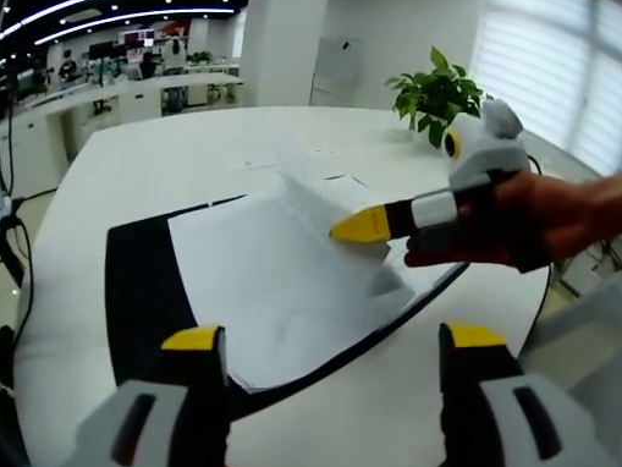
Q: Which one is more distant from the lens: the surface at 155,111 or the surface at 297,106?
A: the surface at 155,111
Q: Tell me the distance from the camera to the surface at 365,405. Report lengths in inches.
A: 8 inches
Q: what's the gap in depth from the surface at 435,245 to the surface at 496,76
Report lengths in inches.
A: 55 inches
Q: Depth-wise, the surface at 493,139 or the surface at 357,203: which comes first?
A: the surface at 493,139
Q: How far is the surface at 357,203 from the surface at 493,139 (inches)?
A: 12 inches
Q: how far apart the surface at 297,106 and the surface at 435,245
Report lengths in inches.
A: 44 inches
Q: For the log: distance between the surface at 155,111 and the surface at 365,405 (inches)?
A: 94 inches
